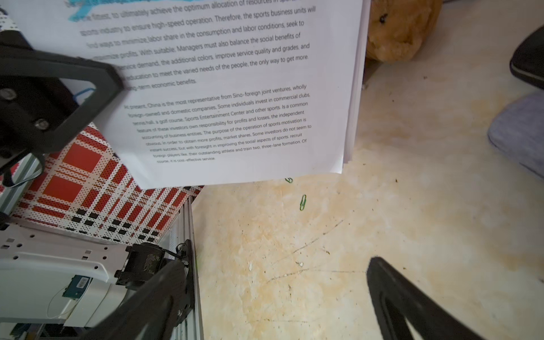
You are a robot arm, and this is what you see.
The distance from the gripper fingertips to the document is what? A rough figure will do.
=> Approximately 12cm.
